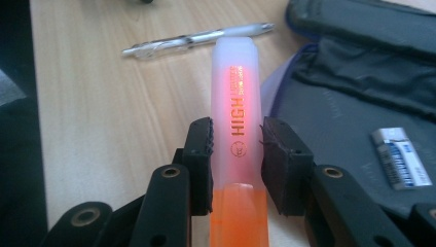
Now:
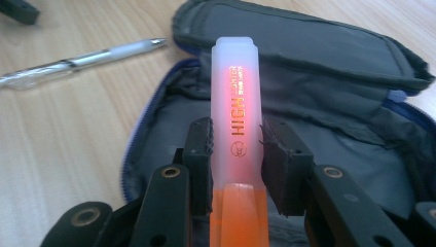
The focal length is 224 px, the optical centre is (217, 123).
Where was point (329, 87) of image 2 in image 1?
out of view
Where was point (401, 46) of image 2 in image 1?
out of view
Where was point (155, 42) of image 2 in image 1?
[264, 27]
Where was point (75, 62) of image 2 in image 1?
[193, 38]
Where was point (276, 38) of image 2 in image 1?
[397, 30]
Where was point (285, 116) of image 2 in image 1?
[400, 111]
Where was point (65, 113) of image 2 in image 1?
[182, 85]
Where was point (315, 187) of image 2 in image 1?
on the gripper
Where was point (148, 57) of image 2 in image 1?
[255, 40]
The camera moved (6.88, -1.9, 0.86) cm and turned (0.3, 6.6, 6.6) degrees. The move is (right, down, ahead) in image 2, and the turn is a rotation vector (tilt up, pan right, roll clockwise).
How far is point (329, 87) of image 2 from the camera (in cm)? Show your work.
Same point in image 1: out of view, so can't triangulate
Depth by eye ≈ 18.1 cm
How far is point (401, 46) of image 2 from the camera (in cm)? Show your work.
Same point in image 1: out of view, so can't triangulate
Depth by eye ≈ 21.1 cm
